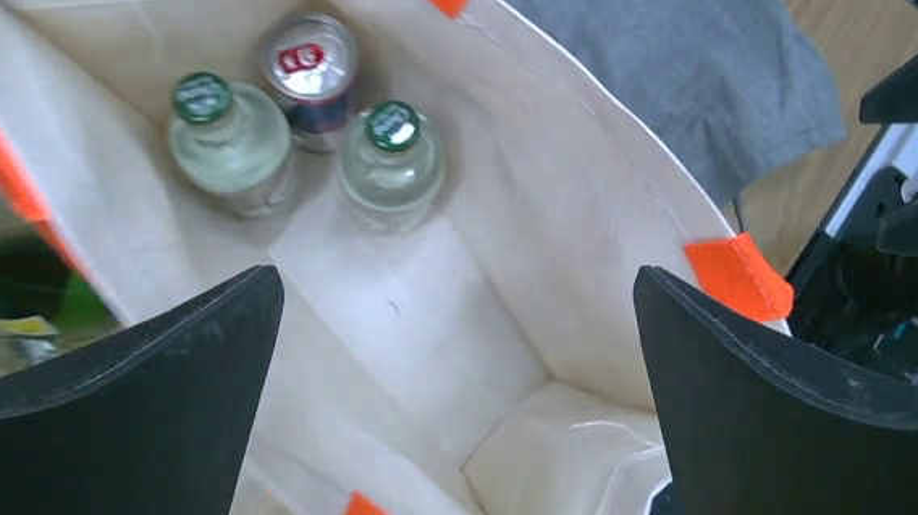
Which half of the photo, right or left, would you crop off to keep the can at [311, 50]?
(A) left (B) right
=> (B)
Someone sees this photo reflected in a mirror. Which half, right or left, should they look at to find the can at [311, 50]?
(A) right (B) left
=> (A)
